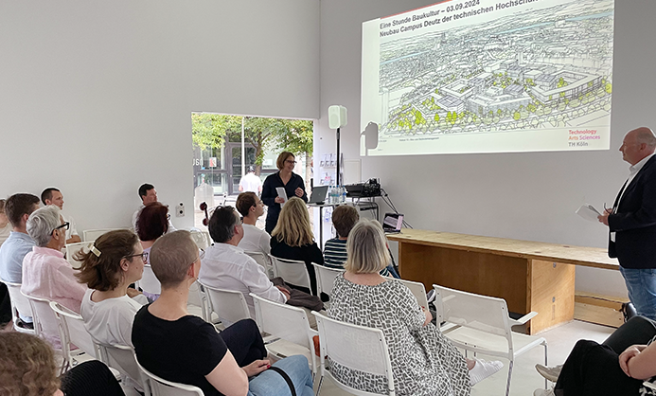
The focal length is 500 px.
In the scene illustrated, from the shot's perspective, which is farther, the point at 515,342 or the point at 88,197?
the point at 88,197

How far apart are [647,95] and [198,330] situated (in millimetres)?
4739

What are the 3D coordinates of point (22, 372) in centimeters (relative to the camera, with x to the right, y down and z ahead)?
(-64, 36, 104)

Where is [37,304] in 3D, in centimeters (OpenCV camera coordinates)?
(-158, 58, 270)

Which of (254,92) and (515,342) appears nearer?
(515,342)

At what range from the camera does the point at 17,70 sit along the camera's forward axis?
557 centimetres

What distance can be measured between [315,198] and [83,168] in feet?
9.36

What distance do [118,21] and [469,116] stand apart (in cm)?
450

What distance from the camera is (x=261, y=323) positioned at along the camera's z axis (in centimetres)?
277

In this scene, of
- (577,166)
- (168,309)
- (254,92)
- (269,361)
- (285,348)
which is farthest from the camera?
(254,92)

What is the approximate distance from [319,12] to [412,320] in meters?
6.66

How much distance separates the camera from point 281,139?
9173mm

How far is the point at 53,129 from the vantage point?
583cm

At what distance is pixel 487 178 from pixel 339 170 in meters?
2.47

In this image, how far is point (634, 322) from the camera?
2416 millimetres

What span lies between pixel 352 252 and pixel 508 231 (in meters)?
3.89

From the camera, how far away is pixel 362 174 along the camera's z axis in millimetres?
7482

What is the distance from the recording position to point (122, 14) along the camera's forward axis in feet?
20.4

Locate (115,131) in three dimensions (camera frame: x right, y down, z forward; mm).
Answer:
(-2675, -838, 6245)

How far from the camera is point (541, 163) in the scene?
5461 millimetres

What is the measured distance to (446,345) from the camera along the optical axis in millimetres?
2459

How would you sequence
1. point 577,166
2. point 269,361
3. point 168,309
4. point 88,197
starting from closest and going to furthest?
point 168,309
point 269,361
point 577,166
point 88,197

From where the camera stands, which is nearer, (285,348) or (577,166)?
(285,348)
